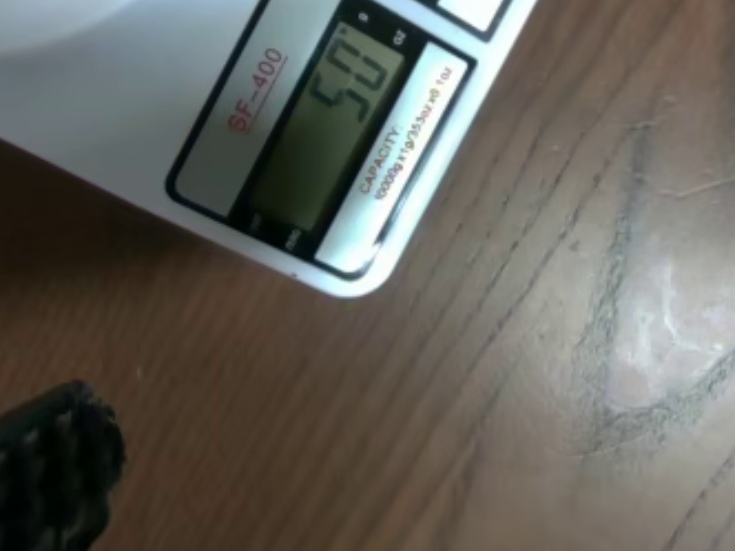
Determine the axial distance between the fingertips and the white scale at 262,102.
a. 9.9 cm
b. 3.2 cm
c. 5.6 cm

a

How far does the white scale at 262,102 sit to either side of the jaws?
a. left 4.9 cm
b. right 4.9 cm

a

